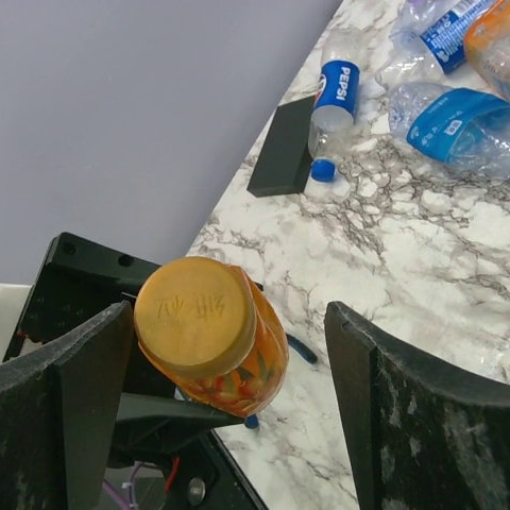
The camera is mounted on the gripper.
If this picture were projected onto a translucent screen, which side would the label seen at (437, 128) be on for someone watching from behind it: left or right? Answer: Left
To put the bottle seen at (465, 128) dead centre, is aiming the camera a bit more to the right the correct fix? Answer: Yes
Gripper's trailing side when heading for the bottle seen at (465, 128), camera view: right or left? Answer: Left
